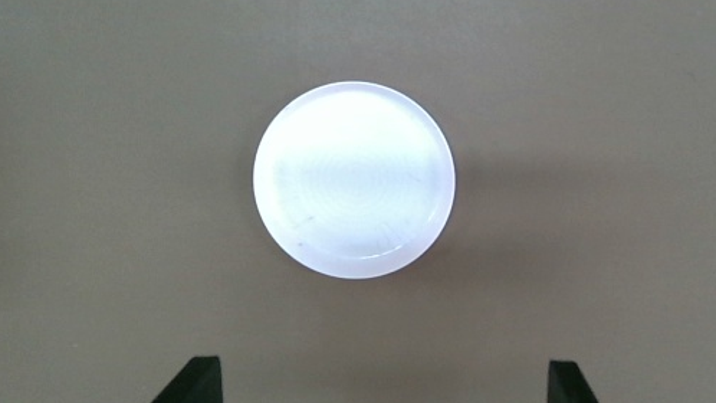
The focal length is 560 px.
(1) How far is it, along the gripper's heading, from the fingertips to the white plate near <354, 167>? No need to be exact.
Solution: 370 mm
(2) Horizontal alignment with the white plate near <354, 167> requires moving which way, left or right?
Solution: left
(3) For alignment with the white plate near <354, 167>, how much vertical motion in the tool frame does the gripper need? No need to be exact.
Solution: up by 20 mm
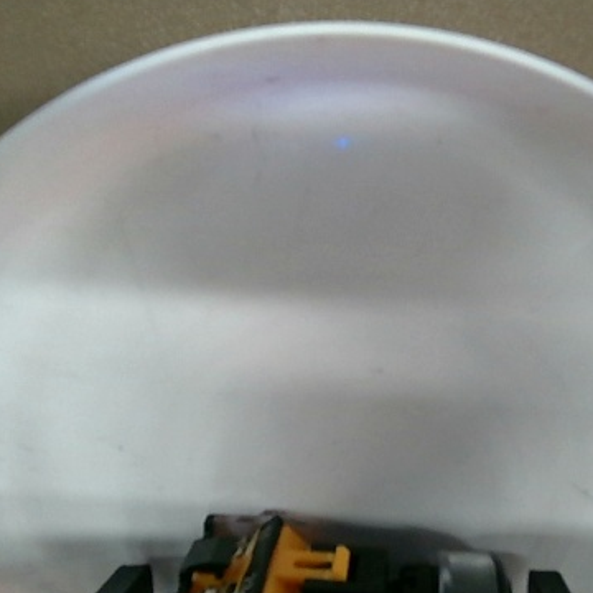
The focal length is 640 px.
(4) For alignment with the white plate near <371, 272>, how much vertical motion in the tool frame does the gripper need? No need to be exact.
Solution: up by 80 mm
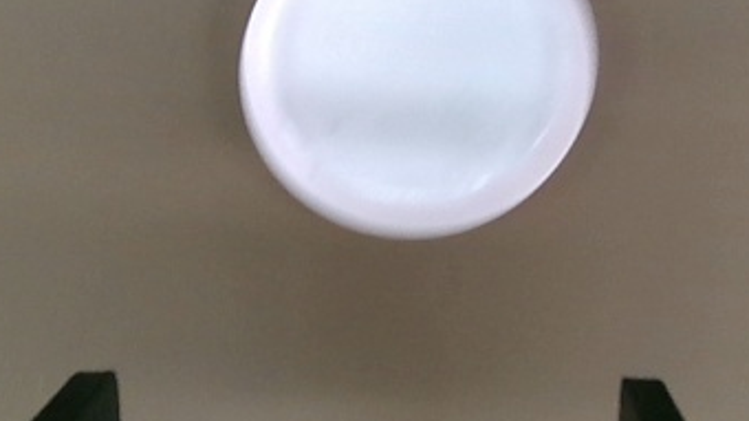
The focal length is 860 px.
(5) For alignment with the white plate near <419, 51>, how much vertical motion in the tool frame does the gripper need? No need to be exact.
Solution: up by 44 mm
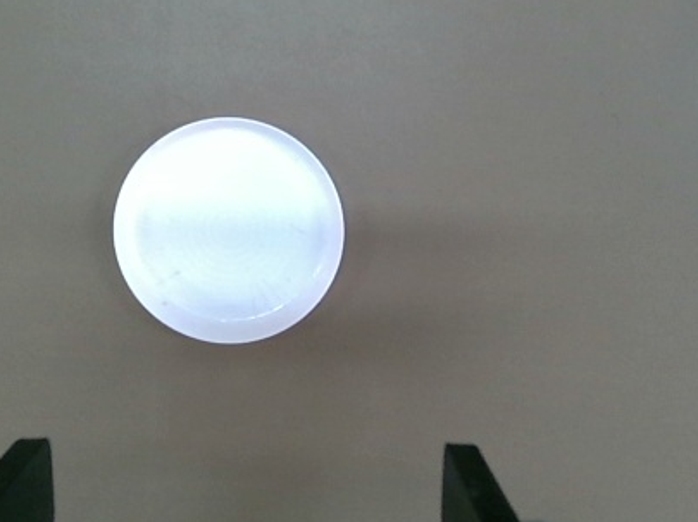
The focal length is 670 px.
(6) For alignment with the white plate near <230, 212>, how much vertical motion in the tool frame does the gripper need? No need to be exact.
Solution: up by 17 mm
